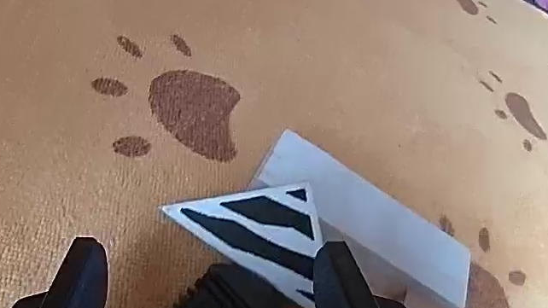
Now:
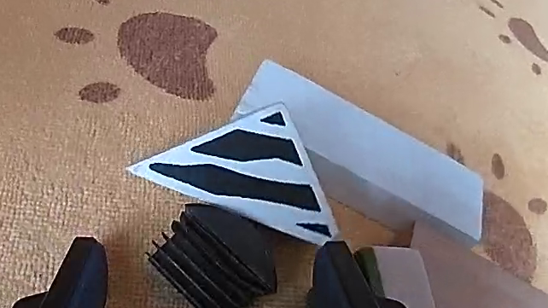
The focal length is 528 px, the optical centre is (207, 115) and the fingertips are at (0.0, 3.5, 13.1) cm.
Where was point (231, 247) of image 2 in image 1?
[247, 301]
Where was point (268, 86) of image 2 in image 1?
[287, 155]
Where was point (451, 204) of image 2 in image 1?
[440, 273]
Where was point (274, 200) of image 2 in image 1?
[288, 266]
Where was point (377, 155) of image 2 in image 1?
[378, 226]
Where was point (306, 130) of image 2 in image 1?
[320, 201]
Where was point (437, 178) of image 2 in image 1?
[429, 249]
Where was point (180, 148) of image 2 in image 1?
[202, 202]
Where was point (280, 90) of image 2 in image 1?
[298, 160]
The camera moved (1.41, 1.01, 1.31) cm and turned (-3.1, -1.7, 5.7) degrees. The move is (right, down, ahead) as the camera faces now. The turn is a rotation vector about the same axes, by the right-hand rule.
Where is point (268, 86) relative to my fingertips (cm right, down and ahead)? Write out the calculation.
Same point in image 1: (287, 155)
Lens distortion: small
Corrected for the turn = (287, 155) rotated by (3.1, 1.7, -5.7) degrees = (305, 118)
Parallax in x = 305 - 268 = 37 px
Pixels from centre = 305 - 207 = 98 px
Depth = (focal length · move right - pixels from centre · move ahead) / parallax = (528 · 1.41 - 98 · 1.31) / 37 = (744.48 - 128.38) / 37 = 616.1 / 37 = 16.7 cm
Right of the camera = (x - centre x) · depth / focal length = (268 - 207) · 16.7 / 528 = 1.9 cm
Down from the camera = (y - centre y) · depth / focal length = (86 - 115) · 16.7 / 528 = -0.9 cm
Offset = (right, down, depth) - fingertips = (1.9, -0.9, 16.7) - (0.0, 3.5, 13.1) = (1.9, -4.4, 3.6) cm
Between the fingers? no
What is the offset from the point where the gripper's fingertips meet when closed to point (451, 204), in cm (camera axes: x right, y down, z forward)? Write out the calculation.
Same point in image 1: (440, 273)
Lens distortion: too large to triangulate
Depth ≈ 15.3 cm
Right of the camera ≈ 7.7 cm
Down from the camera ≈ 2.8 cm
Offset = (right, down, depth) - fingertips = (7.7, 2.8, 15.3) - (0.0, 3.5, 13.1) = (7.7, -0.7, 2.2) cm
Between the fingers? no
